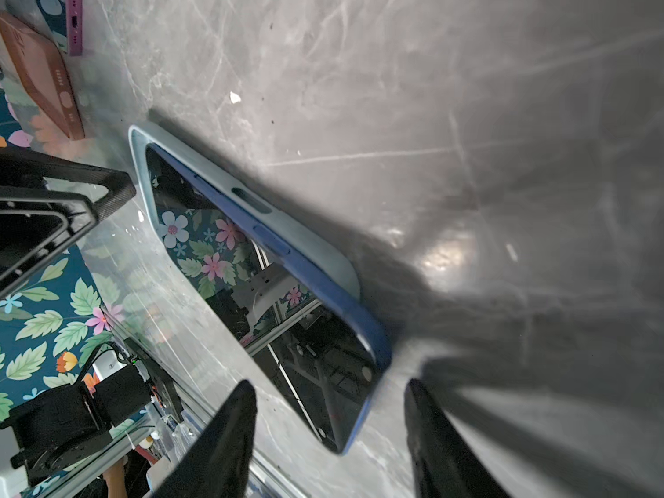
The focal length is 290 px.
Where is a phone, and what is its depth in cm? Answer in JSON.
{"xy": [273, 279], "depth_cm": 11.5}
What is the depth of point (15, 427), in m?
0.345
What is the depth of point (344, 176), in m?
0.086
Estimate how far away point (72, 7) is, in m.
0.169
